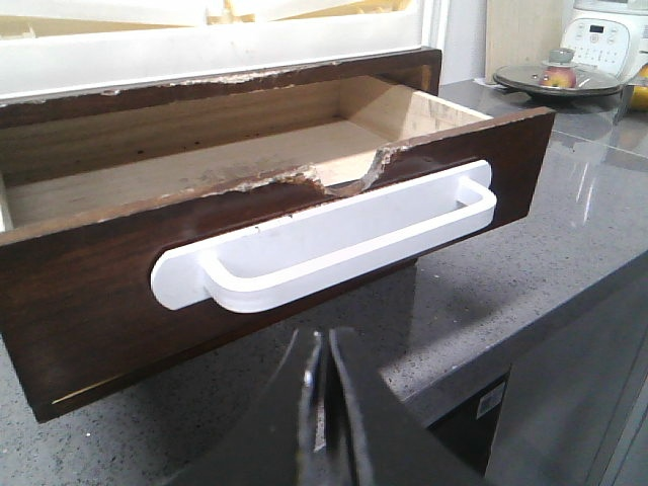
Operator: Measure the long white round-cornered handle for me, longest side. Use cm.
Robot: 18.0 cm
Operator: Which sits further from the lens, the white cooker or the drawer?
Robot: The white cooker
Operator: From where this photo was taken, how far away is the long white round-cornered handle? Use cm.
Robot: 25.0 cm
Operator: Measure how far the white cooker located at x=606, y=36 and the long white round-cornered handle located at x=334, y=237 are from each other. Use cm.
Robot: 125.5 cm
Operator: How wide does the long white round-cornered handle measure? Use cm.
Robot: 3.9 cm
